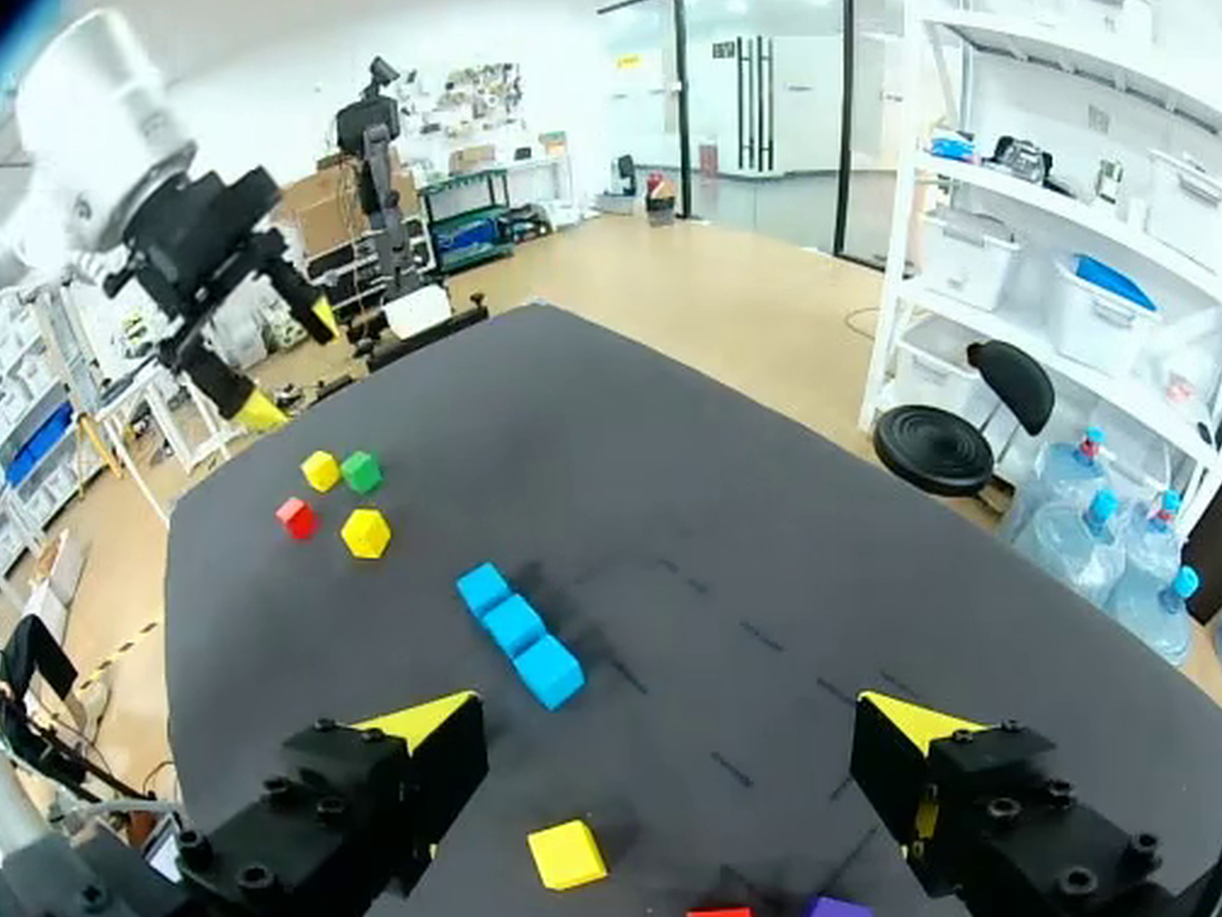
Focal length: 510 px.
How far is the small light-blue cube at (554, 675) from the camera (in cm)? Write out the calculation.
Real span ≈ 3.7 cm
Edge pixels: (530, 648), (570, 694)
Span in pixels = √((570 − 530)² + (694 − 648)²) = 61 px
Distance from the camera = focal length × real span ÷ span in pixels = 510 × 3.7 ÷ 61 = 30.9 cm
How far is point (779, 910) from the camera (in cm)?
21.4
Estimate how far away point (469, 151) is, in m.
2.992
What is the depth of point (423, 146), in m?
2.737
